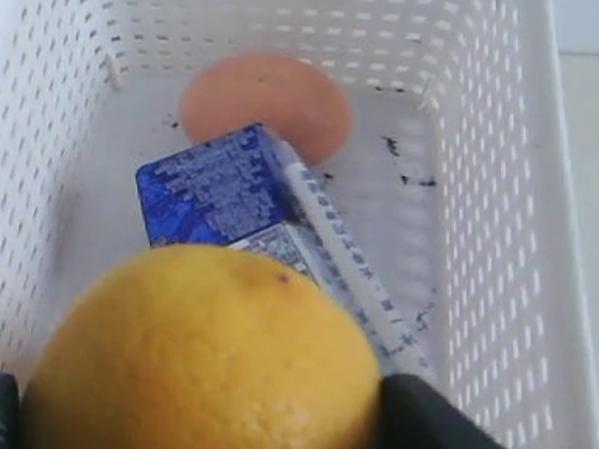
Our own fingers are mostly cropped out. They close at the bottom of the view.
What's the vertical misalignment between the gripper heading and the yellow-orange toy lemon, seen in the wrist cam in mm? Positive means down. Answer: -21
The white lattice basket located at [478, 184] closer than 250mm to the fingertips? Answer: Yes.
